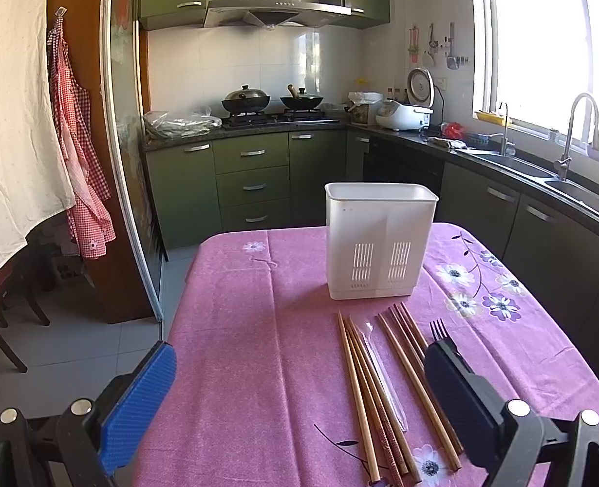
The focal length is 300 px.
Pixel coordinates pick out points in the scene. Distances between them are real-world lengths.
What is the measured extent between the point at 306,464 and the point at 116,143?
1.193 meters

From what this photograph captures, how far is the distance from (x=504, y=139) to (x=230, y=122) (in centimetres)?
166.5

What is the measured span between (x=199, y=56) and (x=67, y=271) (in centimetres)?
177.4

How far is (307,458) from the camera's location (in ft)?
0.739

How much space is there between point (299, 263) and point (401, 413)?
0.311m

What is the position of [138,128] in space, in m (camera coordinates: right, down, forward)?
(-0.952, -0.698, 1.503)

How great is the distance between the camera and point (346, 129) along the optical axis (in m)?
1.868

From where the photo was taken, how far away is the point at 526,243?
821 millimetres

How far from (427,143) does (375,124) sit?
585 millimetres

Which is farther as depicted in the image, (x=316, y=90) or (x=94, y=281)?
(x=316, y=90)

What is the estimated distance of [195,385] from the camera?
0.297m

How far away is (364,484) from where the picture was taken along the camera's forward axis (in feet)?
0.647

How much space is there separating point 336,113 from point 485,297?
206.7 centimetres

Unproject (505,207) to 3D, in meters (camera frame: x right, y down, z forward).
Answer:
(0.741, -0.140, 0.890)

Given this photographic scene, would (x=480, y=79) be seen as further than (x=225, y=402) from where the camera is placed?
Yes

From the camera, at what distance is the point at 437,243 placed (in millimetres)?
577

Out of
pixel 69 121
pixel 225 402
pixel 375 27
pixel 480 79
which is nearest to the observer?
pixel 225 402

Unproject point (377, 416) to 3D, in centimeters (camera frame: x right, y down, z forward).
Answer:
(8.0, 17.3, 25.9)

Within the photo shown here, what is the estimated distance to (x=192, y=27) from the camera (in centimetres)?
166.8

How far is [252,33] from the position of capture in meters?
1.843

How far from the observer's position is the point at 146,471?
7.73 inches

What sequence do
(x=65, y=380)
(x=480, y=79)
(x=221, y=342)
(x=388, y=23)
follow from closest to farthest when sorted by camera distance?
(x=221, y=342) → (x=65, y=380) → (x=480, y=79) → (x=388, y=23)

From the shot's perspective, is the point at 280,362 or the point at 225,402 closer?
the point at 225,402
